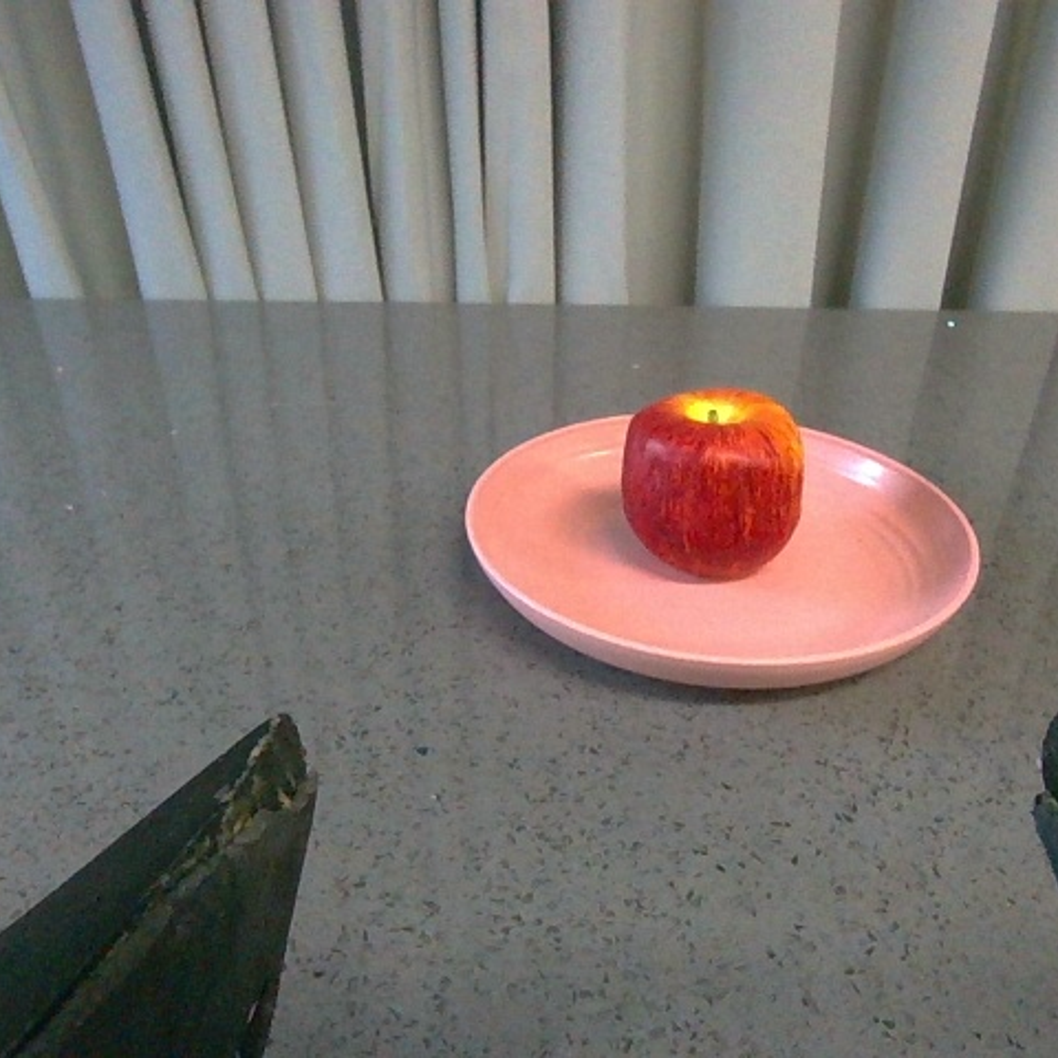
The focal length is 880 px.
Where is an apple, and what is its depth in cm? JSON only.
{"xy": [715, 457], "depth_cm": 30.9}
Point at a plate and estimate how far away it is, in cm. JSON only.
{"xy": [876, 571], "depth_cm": 34.8}
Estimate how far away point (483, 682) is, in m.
0.295
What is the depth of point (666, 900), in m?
0.221
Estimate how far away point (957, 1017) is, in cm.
19.5
